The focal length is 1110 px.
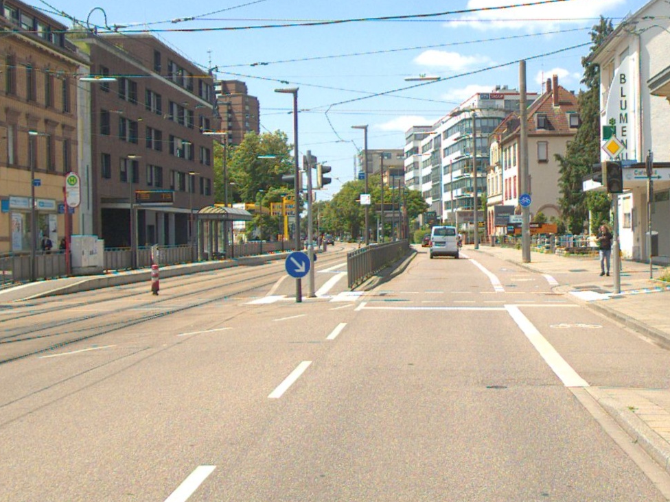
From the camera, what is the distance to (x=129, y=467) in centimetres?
757

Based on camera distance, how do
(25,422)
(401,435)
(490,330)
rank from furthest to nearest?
(490,330), (25,422), (401,435)

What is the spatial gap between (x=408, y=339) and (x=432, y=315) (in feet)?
16.3

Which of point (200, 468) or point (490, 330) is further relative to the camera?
point (490, 330)

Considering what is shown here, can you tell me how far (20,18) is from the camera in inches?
2552

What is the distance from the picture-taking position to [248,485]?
6881 millimetres

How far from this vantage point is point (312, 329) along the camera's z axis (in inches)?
751

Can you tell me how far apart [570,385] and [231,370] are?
403 cm

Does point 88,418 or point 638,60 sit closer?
point 88,418

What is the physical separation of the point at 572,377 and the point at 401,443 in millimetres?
4490

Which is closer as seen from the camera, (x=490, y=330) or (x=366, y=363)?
(x=366, y=363)

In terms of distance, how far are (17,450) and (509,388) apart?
505cm

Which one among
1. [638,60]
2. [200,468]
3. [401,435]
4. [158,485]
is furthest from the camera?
[638,60]

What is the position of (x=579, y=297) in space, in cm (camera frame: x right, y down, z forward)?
(619, 113, 2774)

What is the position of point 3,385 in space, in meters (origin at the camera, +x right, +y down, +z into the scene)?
(-3.57, 1.39, 12.51)

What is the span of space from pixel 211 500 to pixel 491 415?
12.0 ft

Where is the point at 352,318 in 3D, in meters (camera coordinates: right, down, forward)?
(0.34, 1.23, 21.25)

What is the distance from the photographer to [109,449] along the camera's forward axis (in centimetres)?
818

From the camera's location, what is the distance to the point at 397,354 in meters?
14.7

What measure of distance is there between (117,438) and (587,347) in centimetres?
870

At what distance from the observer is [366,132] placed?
36.2m

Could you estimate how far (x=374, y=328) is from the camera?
18.9 m

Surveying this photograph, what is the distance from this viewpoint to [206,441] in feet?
27.4
